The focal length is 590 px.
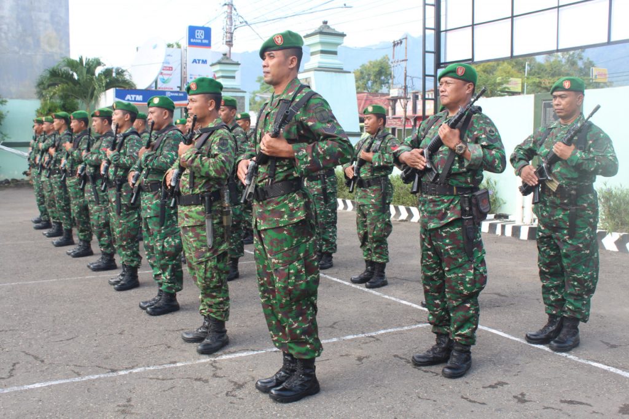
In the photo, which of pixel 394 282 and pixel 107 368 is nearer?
pixel 107 368

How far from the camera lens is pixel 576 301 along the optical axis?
447 cm

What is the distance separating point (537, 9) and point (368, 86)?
190ft

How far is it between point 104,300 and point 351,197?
346 inches

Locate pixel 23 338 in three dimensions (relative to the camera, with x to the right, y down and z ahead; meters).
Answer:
(-2.42, 1.07, 4.90)

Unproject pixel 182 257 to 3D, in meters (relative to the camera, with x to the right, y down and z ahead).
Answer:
(-1.87, 0.67, 8.38)

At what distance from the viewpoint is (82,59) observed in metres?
25.7

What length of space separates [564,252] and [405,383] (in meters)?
1.65

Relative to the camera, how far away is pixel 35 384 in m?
3.91

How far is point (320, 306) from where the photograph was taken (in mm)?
5785

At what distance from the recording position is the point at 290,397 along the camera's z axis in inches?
142

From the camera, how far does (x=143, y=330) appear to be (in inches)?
200

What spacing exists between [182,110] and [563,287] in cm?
2266

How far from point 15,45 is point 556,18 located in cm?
2465

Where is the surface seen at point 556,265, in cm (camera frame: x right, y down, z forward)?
(189, 43, 461)

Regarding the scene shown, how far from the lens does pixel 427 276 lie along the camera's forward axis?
4.14m

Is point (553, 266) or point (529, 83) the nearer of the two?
point (553, 266)

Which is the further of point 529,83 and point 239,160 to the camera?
point 529,83

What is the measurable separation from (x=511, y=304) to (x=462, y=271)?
2.19 m

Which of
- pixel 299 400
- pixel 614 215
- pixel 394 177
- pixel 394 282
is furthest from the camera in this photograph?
pixel 394 177

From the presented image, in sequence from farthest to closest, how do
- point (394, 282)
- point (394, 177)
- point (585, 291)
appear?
point (394, 177) → point (394, 282) → point (585, 291)

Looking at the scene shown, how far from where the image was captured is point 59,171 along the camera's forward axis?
9.60m

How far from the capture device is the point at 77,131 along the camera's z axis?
8.87 m
